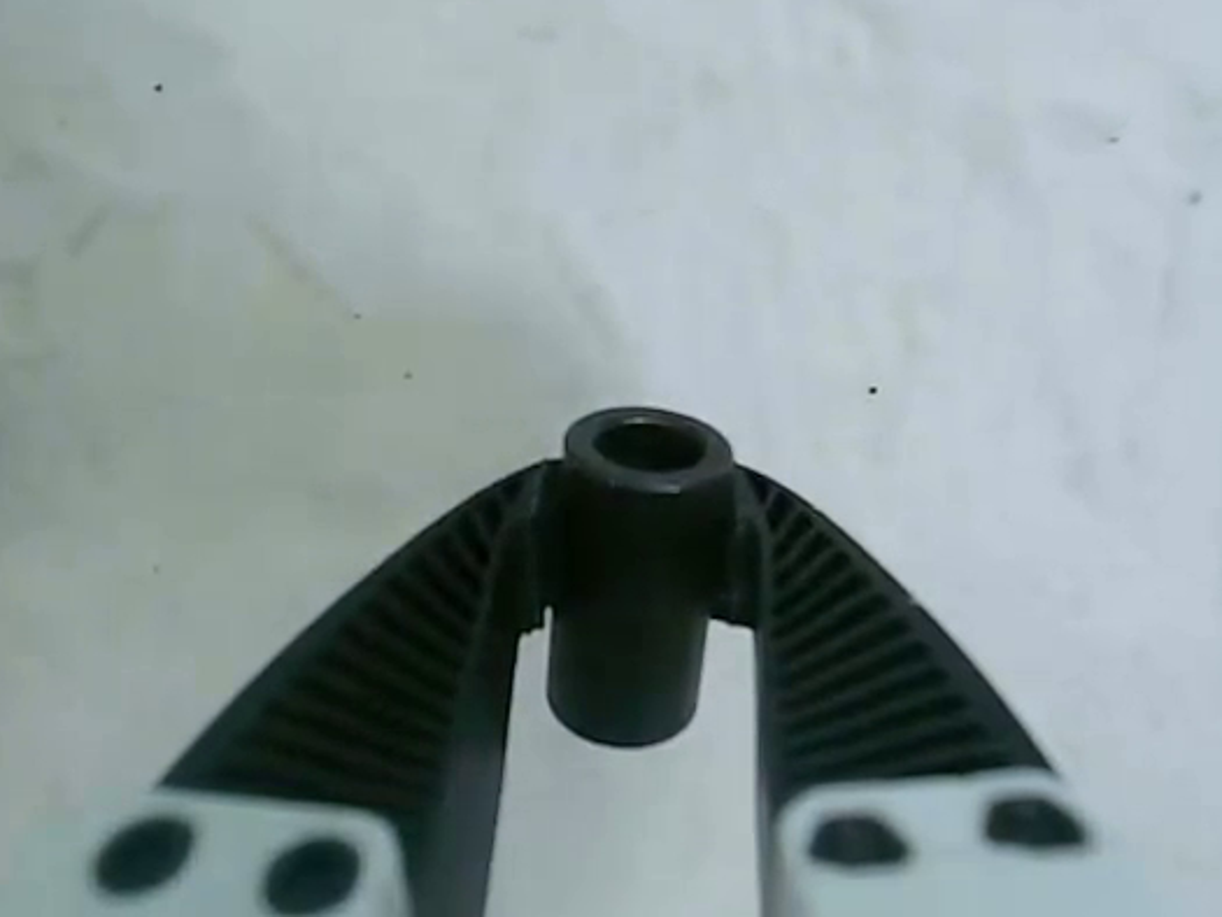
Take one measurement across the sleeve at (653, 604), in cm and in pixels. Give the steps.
Real span ≈ 4.2 cm
Edge pixels: (642, 746), (669, 412)
Apparent span = √((669 - 642)² + (746 - 412)²) = 335 px
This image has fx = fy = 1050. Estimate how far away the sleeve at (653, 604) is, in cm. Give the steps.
Depth = focal length × real span / apparent span = 1050 × 4.2 / 335 = 13.2 cm
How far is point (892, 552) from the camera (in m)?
0.165
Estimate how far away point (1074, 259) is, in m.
0.158
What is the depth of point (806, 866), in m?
0.073
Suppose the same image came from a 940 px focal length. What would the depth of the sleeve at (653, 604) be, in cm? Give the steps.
Depth = focal length × real span / apparent span = 940 × 4.2 / 335 = 11.8 cm
